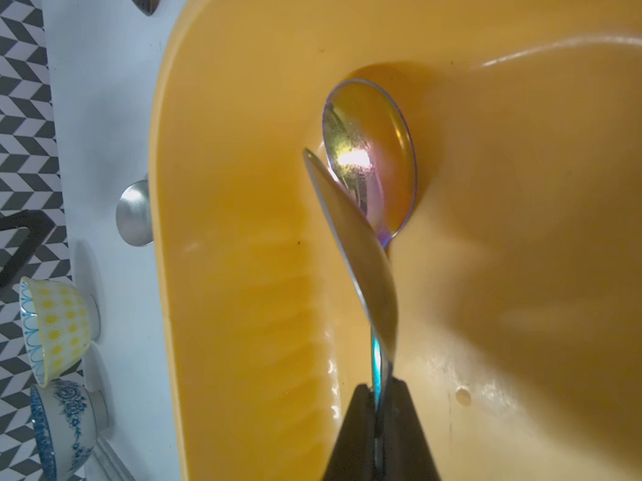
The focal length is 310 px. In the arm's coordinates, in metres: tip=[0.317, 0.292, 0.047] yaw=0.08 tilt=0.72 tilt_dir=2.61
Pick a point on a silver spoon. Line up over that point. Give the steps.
Silver spoon: at (132, 209)
Spot straight below the gripper: (421, 345)
Offset right in the image ~ -0.279 m
Offset up in the image ~ 0.041 m
Image right, in the arm's axes = (cos(yaw), sin(yaw)) = (cos(0.08), sin(0.08)) = (0.997, 0.080)
Image up, in the arm's axes = (-sin(yaw), cos(yaw)) = (-0.080, 0.997)
Move = offset right * image right + offset up * image up = -0.279 * (0.997, 0.080) + 0.041 * (-0.080, 0.997) = (-0.281, 0.019) m
Goal = tip + move = (0.317, 0.292) + (-0.281, 0.019) = (0.036, 0.311) m
Length of the move = sqrt((-0.281)**2 + 0.019**2) = 0.282 m
Lined up already (within 0.02 m)? 0.282 >= 0.02, so no
